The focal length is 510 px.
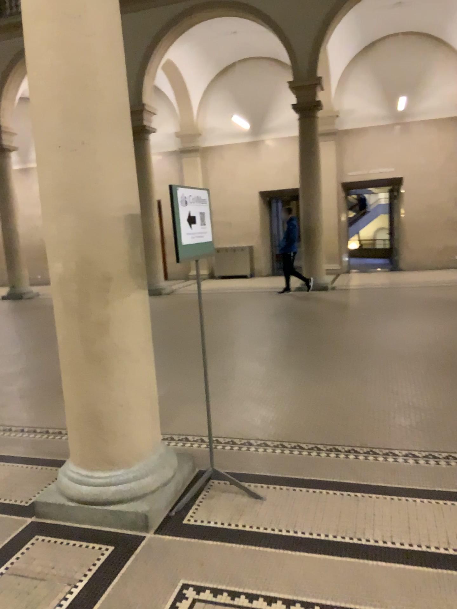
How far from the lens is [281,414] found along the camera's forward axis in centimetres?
427

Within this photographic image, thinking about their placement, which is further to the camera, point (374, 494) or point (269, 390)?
point (269, 390)

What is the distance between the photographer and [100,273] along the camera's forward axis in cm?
270

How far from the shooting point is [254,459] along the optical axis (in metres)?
3.47

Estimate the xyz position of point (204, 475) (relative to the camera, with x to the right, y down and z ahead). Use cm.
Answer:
(-15, 115, 328)

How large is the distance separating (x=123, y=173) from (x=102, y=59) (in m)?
0.57

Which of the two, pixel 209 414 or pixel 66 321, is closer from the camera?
pixel 66 321

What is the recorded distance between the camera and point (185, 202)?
108 inches

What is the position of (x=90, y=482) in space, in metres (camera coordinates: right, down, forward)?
(-0.76, 1.03, 2.84)

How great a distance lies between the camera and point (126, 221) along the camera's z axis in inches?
109

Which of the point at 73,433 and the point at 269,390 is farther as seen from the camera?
the point at 269,390

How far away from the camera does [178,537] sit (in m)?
2.62

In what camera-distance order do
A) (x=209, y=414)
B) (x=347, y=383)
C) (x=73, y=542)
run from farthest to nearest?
(x=347, y=383) → (x=209, y=414) → (x=73, y=542)

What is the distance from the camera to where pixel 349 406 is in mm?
4312

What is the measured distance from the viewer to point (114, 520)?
277 centimetres

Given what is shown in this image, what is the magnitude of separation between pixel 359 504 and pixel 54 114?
2.66m

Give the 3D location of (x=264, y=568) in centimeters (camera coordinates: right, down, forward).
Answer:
(17, 125, 235)

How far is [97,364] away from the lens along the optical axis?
109 inches

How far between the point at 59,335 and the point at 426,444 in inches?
99.4

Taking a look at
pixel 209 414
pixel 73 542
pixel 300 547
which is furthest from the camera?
pixel 209 414

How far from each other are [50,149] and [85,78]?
0.40 m

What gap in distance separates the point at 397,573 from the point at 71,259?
2.18m

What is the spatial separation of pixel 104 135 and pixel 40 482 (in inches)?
88.7
